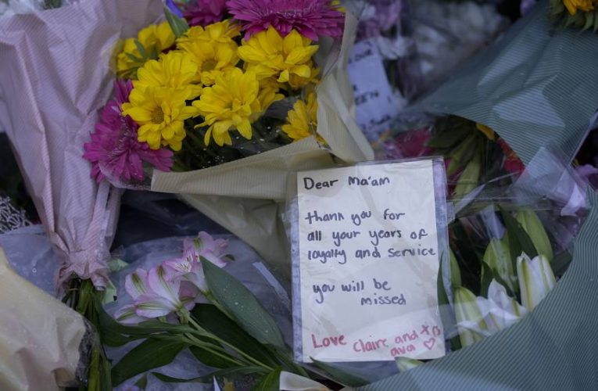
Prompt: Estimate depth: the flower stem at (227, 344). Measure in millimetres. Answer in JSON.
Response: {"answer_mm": 713}

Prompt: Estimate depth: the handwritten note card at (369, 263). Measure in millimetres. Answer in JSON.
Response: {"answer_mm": 720}

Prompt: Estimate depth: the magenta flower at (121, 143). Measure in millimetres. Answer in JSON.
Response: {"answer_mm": 755}

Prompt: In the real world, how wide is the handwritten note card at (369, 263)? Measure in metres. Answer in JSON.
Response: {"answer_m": 0.102}

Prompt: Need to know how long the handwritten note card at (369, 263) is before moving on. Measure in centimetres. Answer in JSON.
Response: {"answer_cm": 14.3}

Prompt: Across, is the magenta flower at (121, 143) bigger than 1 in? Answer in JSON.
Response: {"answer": true}

